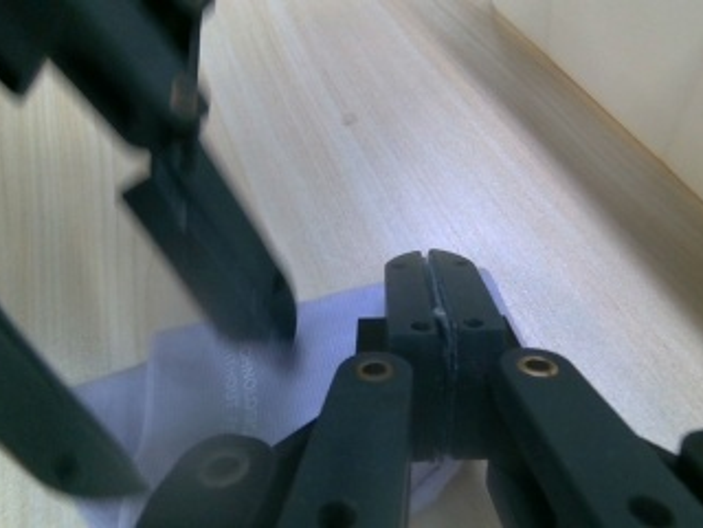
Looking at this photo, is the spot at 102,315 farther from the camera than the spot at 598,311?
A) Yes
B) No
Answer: A
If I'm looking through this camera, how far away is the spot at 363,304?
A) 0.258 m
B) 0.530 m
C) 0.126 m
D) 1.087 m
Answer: C
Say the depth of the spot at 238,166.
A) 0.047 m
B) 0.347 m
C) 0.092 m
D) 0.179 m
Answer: D
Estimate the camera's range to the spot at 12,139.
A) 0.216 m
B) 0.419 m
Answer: A
